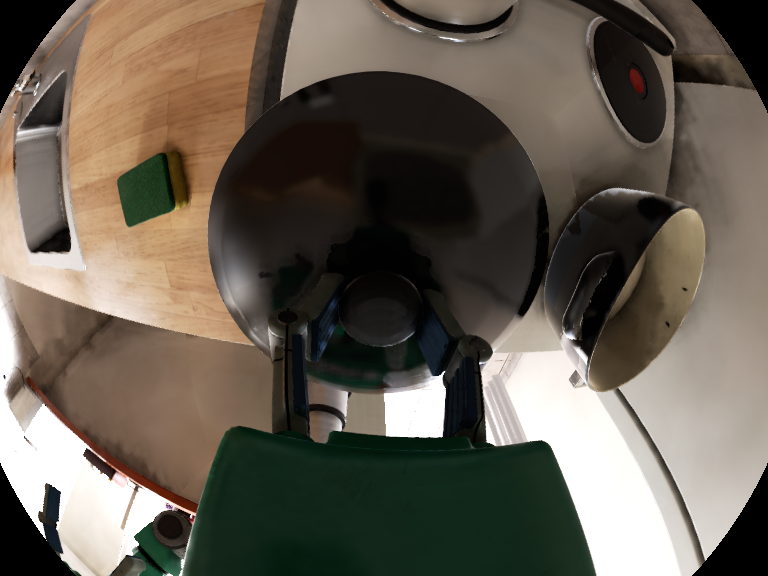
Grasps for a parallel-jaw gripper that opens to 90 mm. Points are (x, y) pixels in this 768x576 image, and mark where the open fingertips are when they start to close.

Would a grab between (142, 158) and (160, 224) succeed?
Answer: Yes

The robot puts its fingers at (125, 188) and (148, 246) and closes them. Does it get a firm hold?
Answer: No

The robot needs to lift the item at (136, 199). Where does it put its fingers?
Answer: [[149, 154], [163, 223]]

